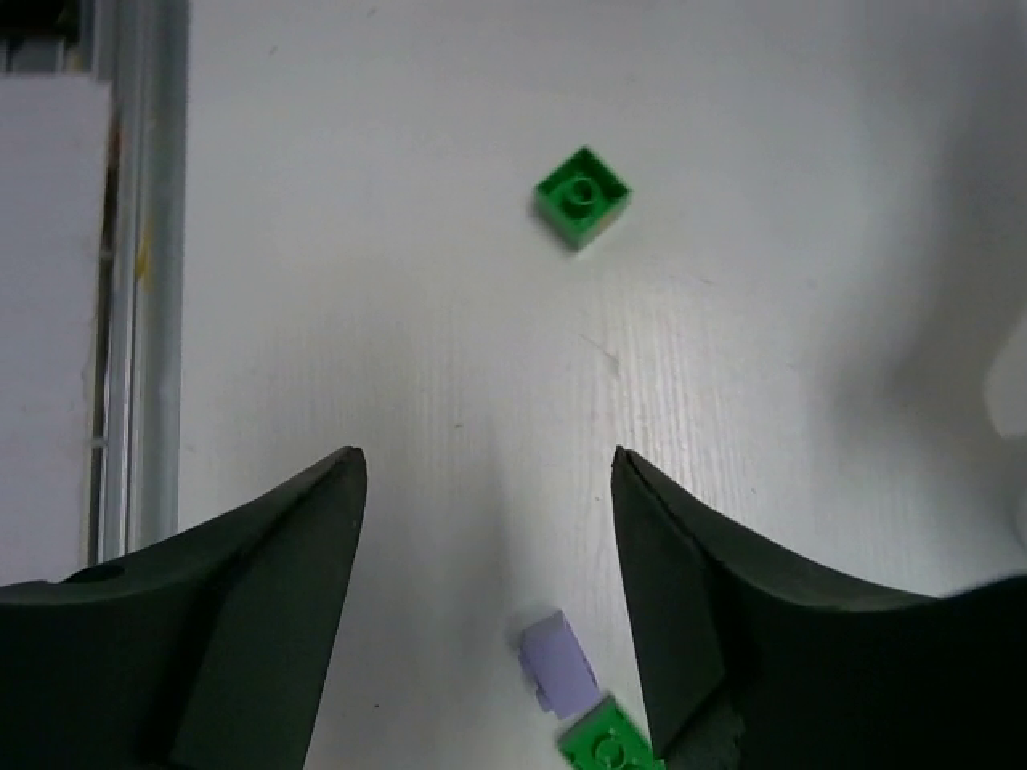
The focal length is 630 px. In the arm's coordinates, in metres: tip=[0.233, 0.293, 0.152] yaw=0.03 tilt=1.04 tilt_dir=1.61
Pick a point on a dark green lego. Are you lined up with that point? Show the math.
Dark green lego: at (583, 196)
Going straight down, the gripper lands at: (502, 479)
Offset right in the image ≈ 0.036 m
Offset up in the image ≈ 0.131 m
Image right, in the arm's axes = (cos(yaw), sin(yaw)) = (cos(0.03), sin(0.03)) = (1.000, 0.030)
Image up, in the arm's axes = (-sin(yaw), cos(yaw)) = (-0.030, 1.000)
Move = offset right * image right + offset up * image up = 0.036 * (1.000, 0.030) + 0.131 * (-0.030, 1.000) = (0.032, 0.132) m
Target = tip + move = (0.233, 0.293) + (0.032, 0.132) = (0.265, 0.425) m
Distance to move = sqrt(0.032^2 + 0.132^2) = 0.136 m
Lined up (within 0.02 m)? 0.136 >= 0.02, so no
